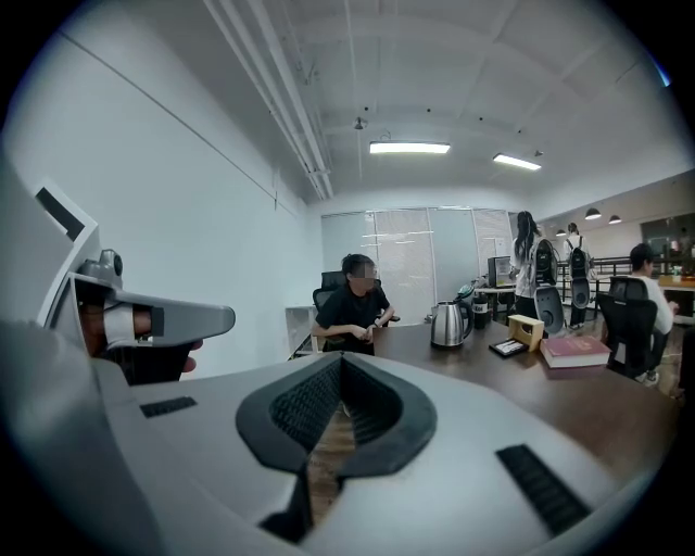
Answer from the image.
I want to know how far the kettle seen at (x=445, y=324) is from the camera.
about 0.645 m
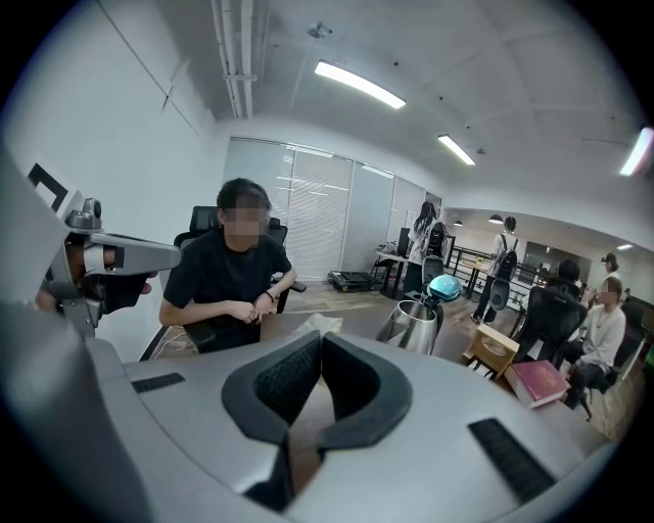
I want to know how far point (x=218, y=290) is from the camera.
about 0.557 m
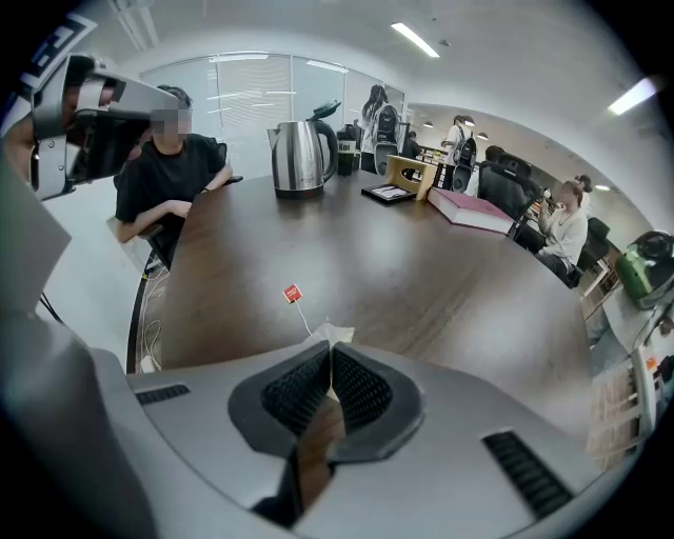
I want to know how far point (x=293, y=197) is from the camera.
about 0.425 m
